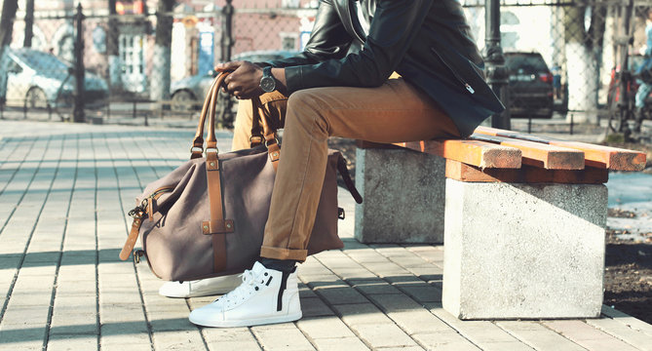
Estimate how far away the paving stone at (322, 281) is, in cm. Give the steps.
Edges: (303, 282), (342, 281)
Physical size ≈ 18.4 cm
Apparent size = √((342 - 303)² + (282 - 281)²) = 39 px
Focal length ≈ 880 px
Depth = focal length · physical size / apparent size = 880 · 18.4 / 39 = 415.2 cm
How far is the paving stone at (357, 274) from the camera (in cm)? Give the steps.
Edges: (332, 269), (377, 277)
Physical size ≈ 22.1 cm
Apparent size = √((377 - 332)² + (277 - 269)²) = 46 px
Depth = focal length · physical size / apparent size = 880 · 22.1 / 46 = 422.8 cm
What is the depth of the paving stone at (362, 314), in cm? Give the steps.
Edges: (333, 306), (390, 321)
Physical size ≈ 23.6 cm
Apparent size = √((390 - 333)² + (321 - 306)²) = 59 px
Depth = focal length · physical size / apparent size = 880 · 23.6 / 59 = 352.0 cm
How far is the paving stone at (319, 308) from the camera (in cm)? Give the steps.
Edges: (303, 315), (334, 313)
Physical size ≈ 12.8 cm
Apparent size = √((334 - 303)² + (315 - 313)²) = 31 px
Depth = focal length · physical size / apparent size = 880 · 12.8 / 31 = 363.4 cm
